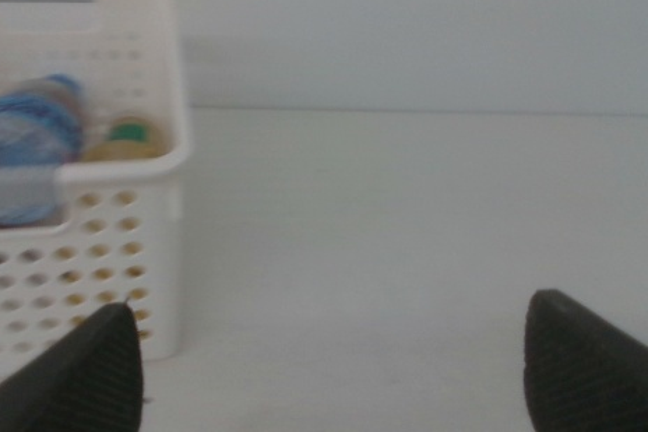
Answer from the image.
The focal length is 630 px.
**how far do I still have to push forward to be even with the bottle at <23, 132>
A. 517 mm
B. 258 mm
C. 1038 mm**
B

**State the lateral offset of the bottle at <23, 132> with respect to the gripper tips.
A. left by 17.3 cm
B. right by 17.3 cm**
A

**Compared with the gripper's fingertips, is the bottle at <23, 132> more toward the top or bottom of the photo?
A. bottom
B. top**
B

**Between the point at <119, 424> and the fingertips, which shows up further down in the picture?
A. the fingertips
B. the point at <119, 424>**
B

